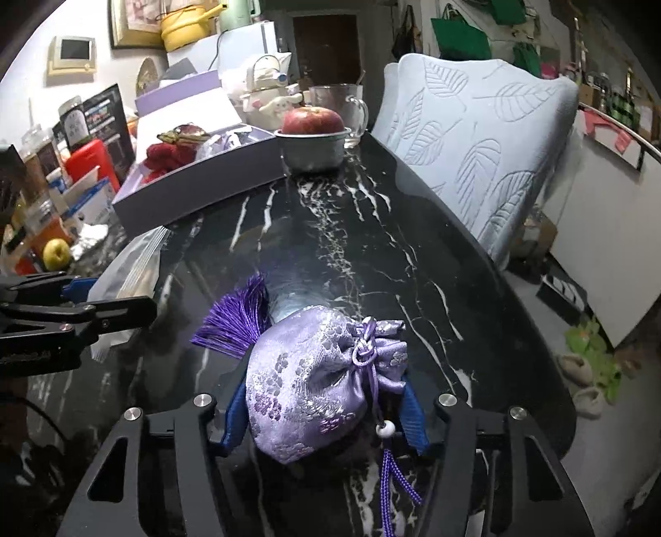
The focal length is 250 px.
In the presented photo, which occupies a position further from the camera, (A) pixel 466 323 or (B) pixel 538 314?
(B) pixel 538 314

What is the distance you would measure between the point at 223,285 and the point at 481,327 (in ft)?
0.598

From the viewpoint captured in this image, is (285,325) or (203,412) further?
(285,325)

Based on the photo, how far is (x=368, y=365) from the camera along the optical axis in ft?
0.281

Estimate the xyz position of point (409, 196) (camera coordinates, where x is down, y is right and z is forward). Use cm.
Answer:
(-9.1, 8.9, 25.1)

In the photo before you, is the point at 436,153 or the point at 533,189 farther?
the point at 436,153

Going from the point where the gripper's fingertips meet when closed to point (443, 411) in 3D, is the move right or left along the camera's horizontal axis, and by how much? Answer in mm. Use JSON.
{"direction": "right", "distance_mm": 37}

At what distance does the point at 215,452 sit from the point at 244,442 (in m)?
0.051

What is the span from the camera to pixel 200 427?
6.1 cm

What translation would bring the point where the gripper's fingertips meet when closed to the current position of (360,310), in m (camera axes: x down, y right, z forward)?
(-0.019, 0.020, 0.026)

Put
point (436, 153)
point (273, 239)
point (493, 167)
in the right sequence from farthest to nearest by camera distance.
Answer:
point (436, 153), point (493, 167), point (273, 239)

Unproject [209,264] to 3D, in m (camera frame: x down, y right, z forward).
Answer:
(-0.015, -0.098, 0.200)

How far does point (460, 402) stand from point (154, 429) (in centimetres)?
10.3

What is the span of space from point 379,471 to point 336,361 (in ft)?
0.203

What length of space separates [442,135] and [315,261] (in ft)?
1.262

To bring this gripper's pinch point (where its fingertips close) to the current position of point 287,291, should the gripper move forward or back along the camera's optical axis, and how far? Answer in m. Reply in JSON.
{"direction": "forward", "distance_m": 0.042}

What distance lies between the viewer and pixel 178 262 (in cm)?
20.8

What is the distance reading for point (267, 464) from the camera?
9.5 cm

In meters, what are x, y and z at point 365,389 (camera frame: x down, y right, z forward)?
(0.039, 0.015, 0.086)

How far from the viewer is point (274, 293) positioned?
0.171 m

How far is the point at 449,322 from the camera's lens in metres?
0.142

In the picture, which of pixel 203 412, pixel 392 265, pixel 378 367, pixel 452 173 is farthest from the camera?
pixel 452 173

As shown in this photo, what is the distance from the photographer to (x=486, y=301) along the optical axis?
0.491 feet

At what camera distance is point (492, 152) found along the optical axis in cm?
28.0

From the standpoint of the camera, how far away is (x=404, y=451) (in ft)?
0.311

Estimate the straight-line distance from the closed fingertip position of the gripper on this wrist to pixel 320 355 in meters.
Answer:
0.048

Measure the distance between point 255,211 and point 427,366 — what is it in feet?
0.717
